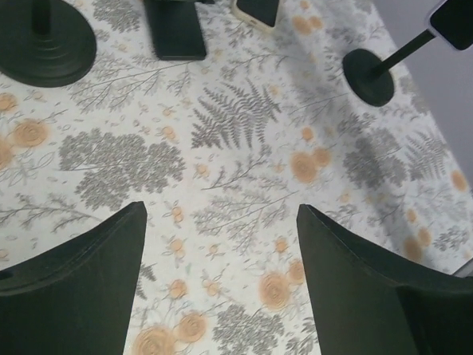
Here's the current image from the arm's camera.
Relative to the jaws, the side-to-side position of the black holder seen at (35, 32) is 195 millimeters left.
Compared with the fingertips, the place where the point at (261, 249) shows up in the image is lower.
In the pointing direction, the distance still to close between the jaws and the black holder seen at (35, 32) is 247 millimeters.
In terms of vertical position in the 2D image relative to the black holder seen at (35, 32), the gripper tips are further down.
